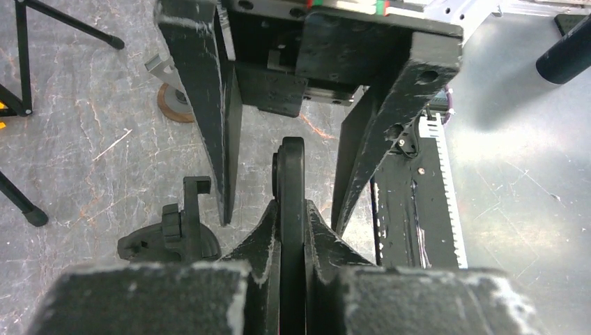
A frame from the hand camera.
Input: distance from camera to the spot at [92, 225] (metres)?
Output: It's 0.400 m away.
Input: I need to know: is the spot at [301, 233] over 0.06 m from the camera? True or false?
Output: True.
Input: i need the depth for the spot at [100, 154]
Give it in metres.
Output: Roughly 0.438 m from the viewpoint.
